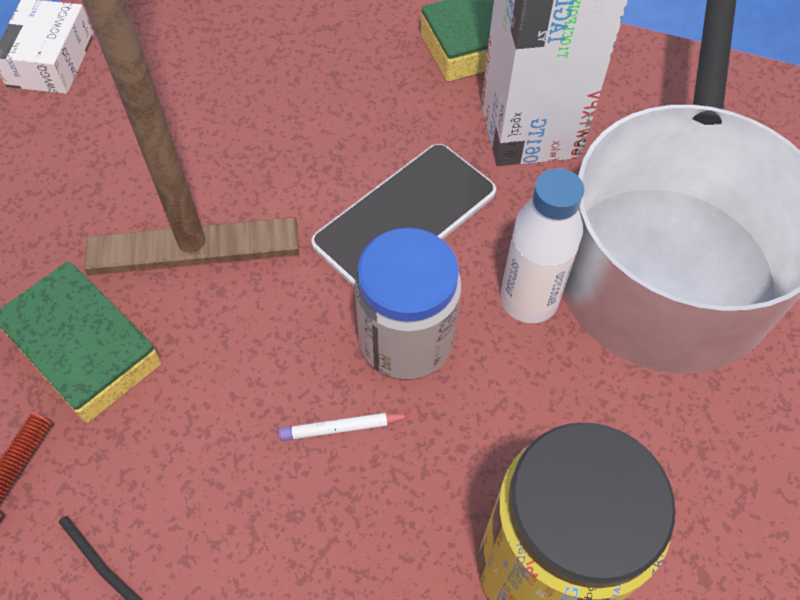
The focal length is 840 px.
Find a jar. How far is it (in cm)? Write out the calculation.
Position in the image: (578, 518)
Edge pixels: (493, 511), (675, 511)
Size in the image = 675 - 493 = 182 px
Actual size ≈ 8.8 cm
Depth = focal length * actual size / size in the image = 840 * 8.8 / 182 = 40.6 cm
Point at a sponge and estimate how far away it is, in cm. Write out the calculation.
Position in the image: (78, 340)
Edge pixels: (31, 286), (126, 391)
Size in the image = sqrt((126 - 31)^2 + (391 - 286)^2) = 142 px
Actual size ≈ 10.5 cm
Depth = focal length * actual size / size in the image = 840 * 10.5 / 142 = 62.1 cm
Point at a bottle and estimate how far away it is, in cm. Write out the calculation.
Position in the image: (543, 247)
Edge pixels: (512, 235), (574, 255)
Size in the image = sqrt((574 - 512)^2 + (255 - 235)^2) = 65 px
Actual size ≈ 4.3 cm
Depth = focal length * actual size / size in the image = 840 * 4.3 / 65 = 55.6 cm
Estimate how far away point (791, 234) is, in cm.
60.8
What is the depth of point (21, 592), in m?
0.520
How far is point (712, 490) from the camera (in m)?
0.557
